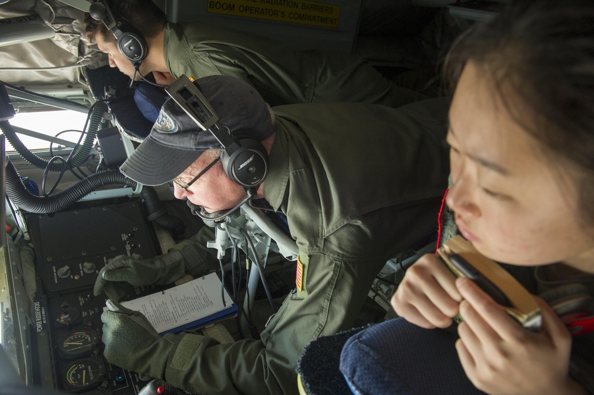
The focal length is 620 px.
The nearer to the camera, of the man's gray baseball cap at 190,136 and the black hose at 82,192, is the man's gray baseball cap.
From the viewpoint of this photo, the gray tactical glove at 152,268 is 1.24 m away.
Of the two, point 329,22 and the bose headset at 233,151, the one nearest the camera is the bose headset at 233,151.
